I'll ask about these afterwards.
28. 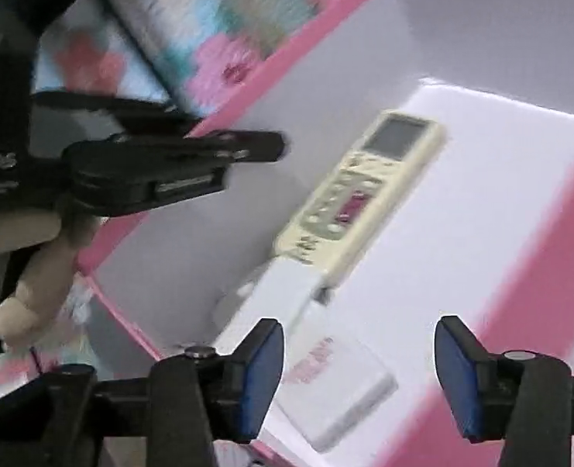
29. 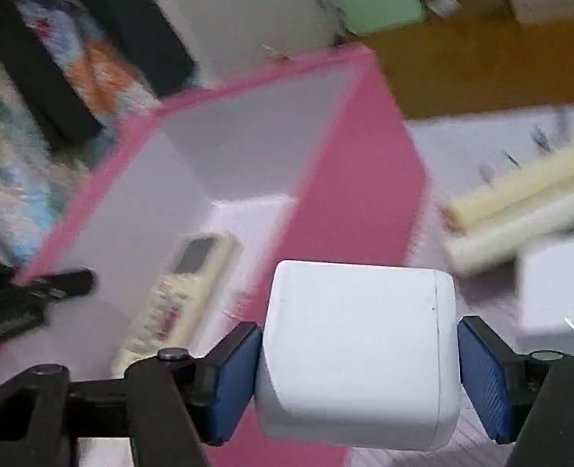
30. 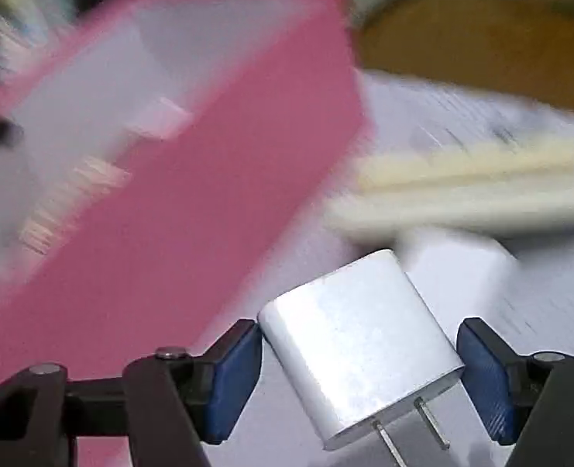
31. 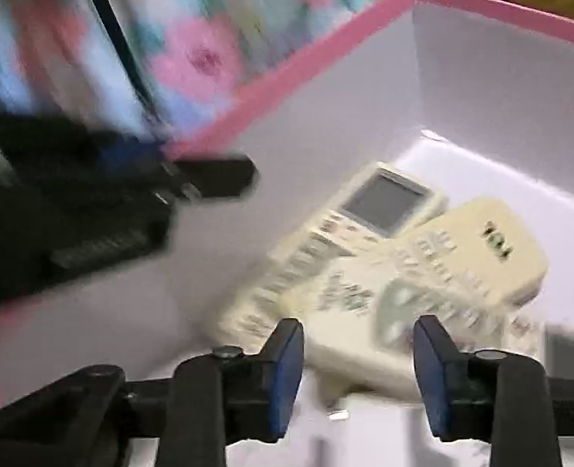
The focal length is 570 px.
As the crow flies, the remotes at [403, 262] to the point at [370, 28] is 13 centimetres.
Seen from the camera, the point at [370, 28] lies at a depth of 30 centimetres.
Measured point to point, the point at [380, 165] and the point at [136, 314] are 17 centimetres apart.
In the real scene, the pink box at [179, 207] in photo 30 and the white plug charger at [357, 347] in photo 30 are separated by 14 centimetres, point to point.
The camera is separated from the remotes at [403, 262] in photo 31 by 26 centimetres.
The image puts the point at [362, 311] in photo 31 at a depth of 24 centimetres.
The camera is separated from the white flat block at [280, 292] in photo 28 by 34 centimetres.
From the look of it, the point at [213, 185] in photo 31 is 24 centimetres from the camera.
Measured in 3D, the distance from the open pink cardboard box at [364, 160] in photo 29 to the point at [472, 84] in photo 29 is 168 centimetres.
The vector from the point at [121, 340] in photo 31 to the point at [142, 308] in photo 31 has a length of 2 centimetres.
